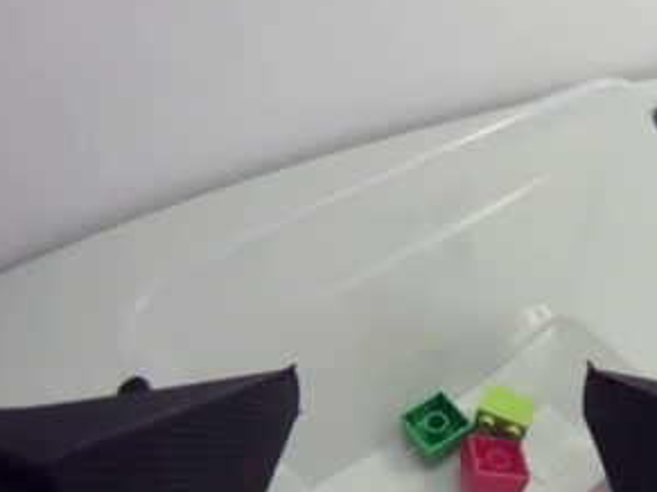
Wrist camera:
In this photo, of the spot at (357, 341) and the spot at (330, 190), the more distant one is the spot at (330, 190).
The depth of the spot at (328, 384) is 239 millimetres.
The spot at (445, 91) has a depth from the camera of 530 millimetres.
The distance from the camera to the spot at (637, 330) is 296 millimetres.
The spot at (125, 159) is at a depth of 469 millimetres.
The range from the camera to the spot at (378, 378) is 258 millimetres.
